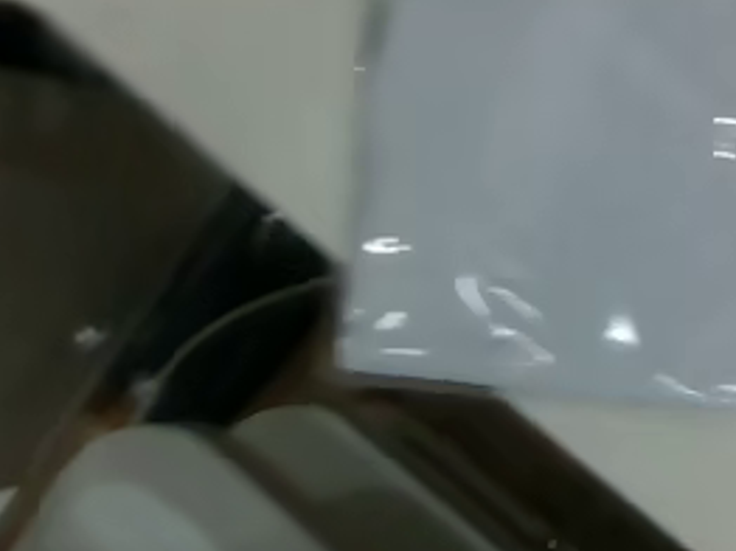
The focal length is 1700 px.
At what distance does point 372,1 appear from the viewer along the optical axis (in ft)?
1.710

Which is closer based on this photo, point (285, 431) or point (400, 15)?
point (400, 15)

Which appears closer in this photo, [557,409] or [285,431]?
[557,409]

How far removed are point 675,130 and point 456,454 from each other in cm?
75.0

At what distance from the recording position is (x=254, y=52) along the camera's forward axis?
538 millimetres

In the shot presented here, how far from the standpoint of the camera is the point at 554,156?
19.62 inches

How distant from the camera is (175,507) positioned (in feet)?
2.805

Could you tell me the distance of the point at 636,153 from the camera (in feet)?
1.602

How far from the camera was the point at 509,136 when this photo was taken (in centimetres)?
50.3

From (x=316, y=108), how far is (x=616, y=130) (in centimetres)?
9.5

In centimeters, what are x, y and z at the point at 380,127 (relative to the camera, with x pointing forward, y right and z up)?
(52.0, 0.4, 4.4)

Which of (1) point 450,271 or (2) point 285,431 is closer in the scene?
(1) point 450,271

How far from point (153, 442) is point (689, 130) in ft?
1.518

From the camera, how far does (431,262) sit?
51.5 centimetres

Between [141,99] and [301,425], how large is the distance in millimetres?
555

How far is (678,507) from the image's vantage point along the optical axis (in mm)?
486

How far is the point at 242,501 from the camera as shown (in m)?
0.869

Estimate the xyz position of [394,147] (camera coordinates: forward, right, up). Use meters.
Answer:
(0.519, 0.008, 0.038)

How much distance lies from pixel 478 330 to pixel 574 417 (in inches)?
1.52

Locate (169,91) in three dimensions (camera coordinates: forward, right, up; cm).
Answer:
(55.1, -6.3, 5.8)

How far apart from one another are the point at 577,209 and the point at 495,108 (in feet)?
0.127
